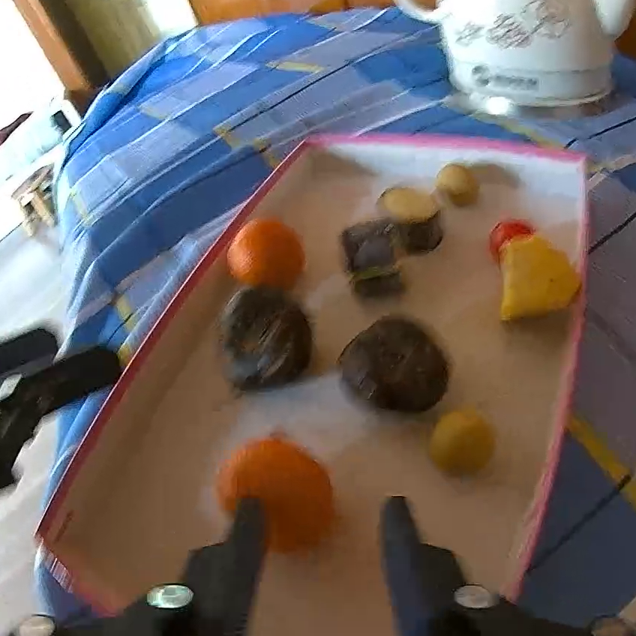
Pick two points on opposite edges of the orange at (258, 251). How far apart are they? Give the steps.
Real span ~ 4.1 cm
Endpoints: (228, 247), (303, 257)
Span in the image = sqrt((303 - 228)**2 + (257 - 247)**2) = 76 px
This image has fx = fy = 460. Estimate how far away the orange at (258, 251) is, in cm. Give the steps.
Distance from the camera = focal length * real span / span in the image = 460 * 4.1 / 76 = 24.8 cm
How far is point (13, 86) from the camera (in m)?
1.809
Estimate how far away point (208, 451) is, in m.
0.208
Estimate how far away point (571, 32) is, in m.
0.223
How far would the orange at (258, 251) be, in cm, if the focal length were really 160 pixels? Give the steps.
Distance from the camera = focal length * real span / span in the image = 160 * 4.1 / 76 = 8.6 cm
